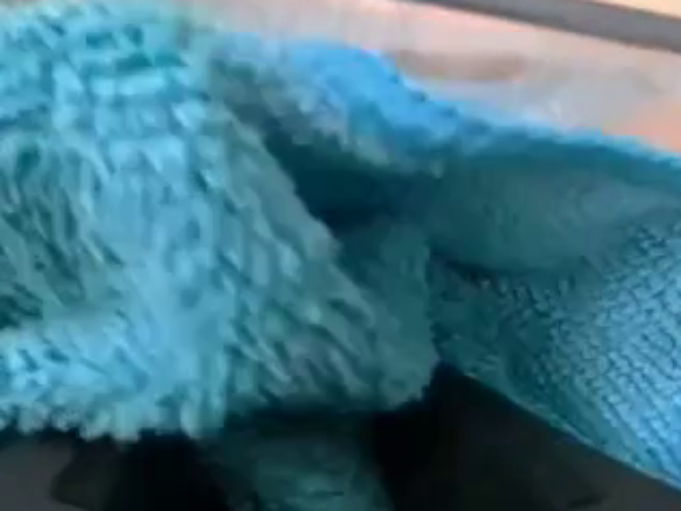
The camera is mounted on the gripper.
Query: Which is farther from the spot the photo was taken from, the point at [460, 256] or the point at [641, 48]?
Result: The point at [641, 48].
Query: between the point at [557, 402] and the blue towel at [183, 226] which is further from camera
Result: The point at [557, 402].
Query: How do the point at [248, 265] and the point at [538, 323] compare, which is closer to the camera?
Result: The point at [248, 265].
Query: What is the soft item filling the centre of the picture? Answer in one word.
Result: Towel
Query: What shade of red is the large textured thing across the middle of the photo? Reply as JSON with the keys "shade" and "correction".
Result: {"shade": null, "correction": "It isn't red; it is teal-blue."}
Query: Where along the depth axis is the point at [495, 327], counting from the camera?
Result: 103 mm.
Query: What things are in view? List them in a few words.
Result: Teal-blue towel, dark gripper parts, pinkish-tan surface
